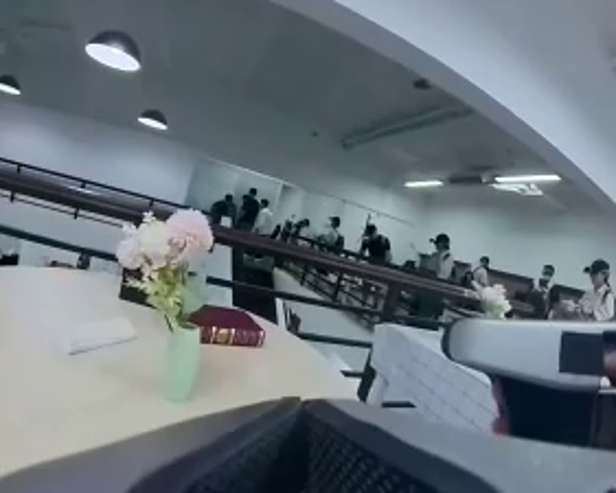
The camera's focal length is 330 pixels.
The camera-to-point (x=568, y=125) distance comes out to 86.2 inches.
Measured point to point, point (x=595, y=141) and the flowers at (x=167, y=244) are 140.0 inches apart.
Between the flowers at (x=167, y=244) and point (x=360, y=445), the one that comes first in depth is point (x=360, y=445).
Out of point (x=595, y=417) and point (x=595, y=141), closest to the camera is point (x=595, y=417).
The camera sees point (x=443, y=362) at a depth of 45.1 inches.
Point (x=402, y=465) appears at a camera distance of 2.6 inches.
